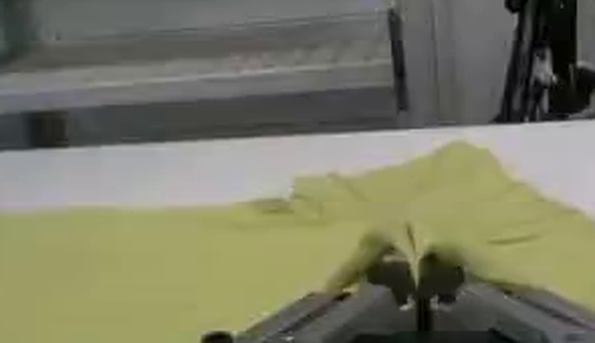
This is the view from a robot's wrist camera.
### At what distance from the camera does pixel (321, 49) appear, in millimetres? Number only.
1176

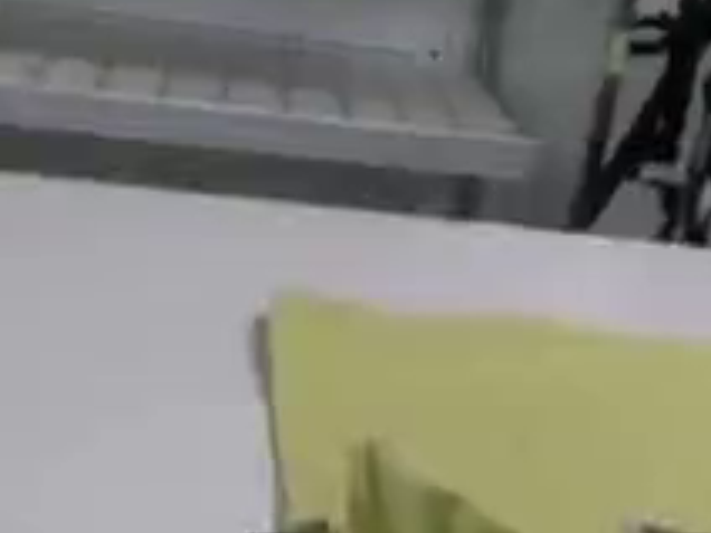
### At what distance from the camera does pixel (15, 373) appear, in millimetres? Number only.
372

